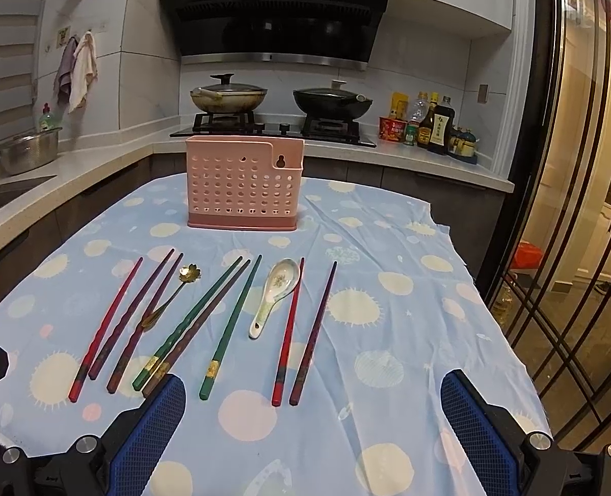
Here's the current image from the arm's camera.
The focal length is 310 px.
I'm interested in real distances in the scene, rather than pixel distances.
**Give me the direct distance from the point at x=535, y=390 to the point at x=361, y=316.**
22.1cm.

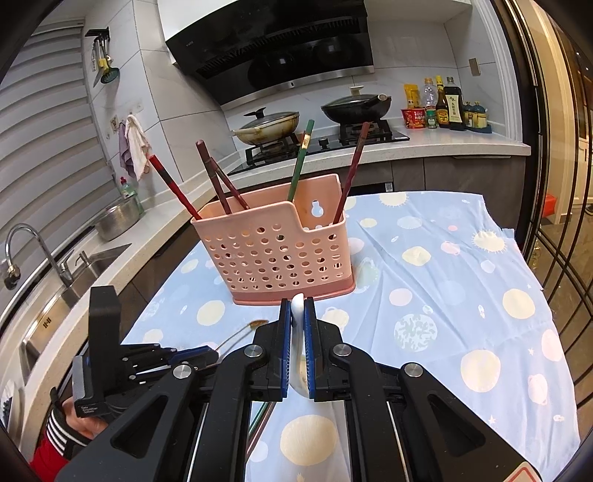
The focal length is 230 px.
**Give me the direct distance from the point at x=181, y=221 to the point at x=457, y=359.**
76.2cm.

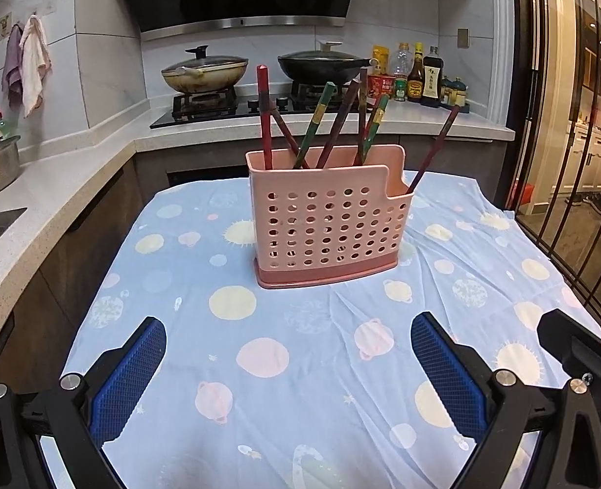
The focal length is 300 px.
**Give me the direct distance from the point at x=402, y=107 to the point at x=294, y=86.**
43.0cm.

